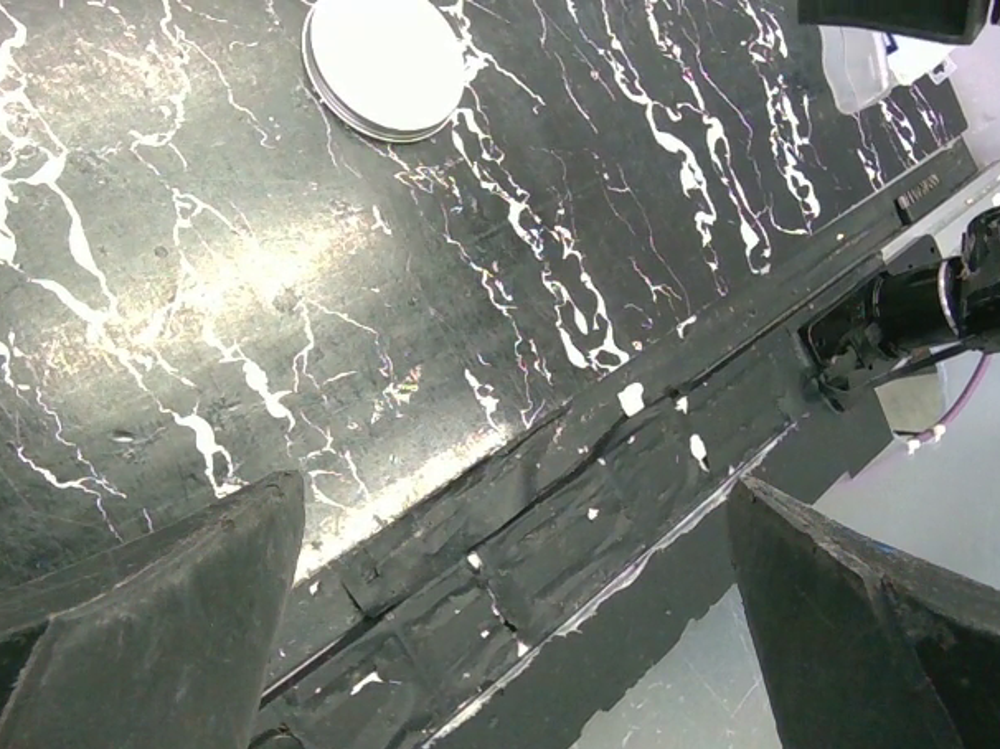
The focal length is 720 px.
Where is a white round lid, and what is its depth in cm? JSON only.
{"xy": [383, 50], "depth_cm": 36.0}
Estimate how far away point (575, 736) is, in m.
0.378
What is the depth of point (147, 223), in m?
0.305
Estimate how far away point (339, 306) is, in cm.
34.4
